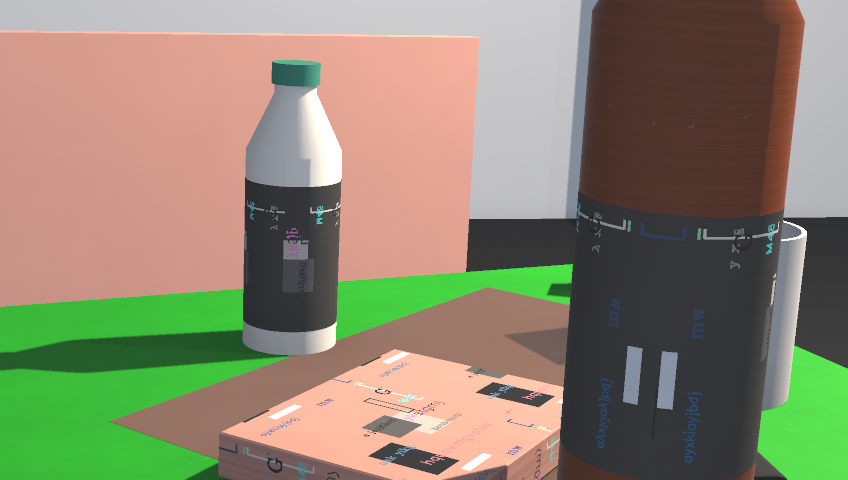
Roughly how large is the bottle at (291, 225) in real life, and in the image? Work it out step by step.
True size ≈ 18.2 cm
Opposite edges: (289, 354), (295, 60)
Size in the image = √((295 − 289)² + (354 − 60)²) = 294 px
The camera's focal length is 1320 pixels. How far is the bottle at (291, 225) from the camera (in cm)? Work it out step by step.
Distance = focal length × true size / size in the image = 1320 × 18.2 / 294 = 81.7 cm
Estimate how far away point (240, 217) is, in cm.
123.8
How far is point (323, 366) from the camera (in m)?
0.804
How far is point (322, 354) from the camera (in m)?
0.827
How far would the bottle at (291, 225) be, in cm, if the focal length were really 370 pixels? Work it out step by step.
Distance = focal length × true size / size in the image = 370 × 18.2 / 294 = 22.9 cm
